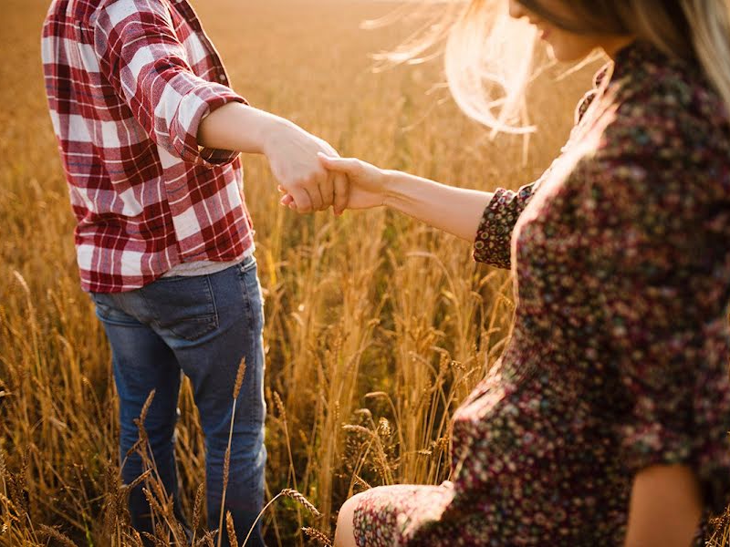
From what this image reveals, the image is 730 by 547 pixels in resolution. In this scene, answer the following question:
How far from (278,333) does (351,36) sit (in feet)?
48.1

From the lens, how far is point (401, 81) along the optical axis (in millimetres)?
7751

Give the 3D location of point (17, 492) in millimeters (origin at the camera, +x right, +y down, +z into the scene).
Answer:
(-585, 370, 986)

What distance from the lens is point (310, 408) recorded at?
205cm

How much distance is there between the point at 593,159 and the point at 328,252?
90.4 inches

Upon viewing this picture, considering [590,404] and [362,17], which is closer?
[590,404]

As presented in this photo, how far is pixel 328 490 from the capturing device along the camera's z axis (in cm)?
153

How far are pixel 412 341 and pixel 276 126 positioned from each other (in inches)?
40.2

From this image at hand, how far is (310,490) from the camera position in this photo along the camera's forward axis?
1.74 meters

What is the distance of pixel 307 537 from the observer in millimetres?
1747

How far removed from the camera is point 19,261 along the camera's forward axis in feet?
9.33

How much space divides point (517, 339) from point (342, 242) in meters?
2.37

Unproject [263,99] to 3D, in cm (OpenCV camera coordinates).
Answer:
(-115, -196, 662)

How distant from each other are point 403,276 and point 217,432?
1.09m

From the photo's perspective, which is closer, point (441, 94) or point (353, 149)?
point (353, 149)

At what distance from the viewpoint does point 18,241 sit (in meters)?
2.70

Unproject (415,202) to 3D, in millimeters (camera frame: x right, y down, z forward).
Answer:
(93, -130, 1086)

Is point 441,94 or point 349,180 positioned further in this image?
point 441,94

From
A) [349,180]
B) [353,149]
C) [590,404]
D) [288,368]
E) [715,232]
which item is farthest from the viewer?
[353,149]

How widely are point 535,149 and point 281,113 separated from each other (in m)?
2.64

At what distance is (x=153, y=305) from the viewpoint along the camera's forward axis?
3.92ft

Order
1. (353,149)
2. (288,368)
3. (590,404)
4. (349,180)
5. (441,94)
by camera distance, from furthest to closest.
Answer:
(441,94) > (353,149) > (288,368) > (349,180) > (590,404)

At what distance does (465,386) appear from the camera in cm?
136
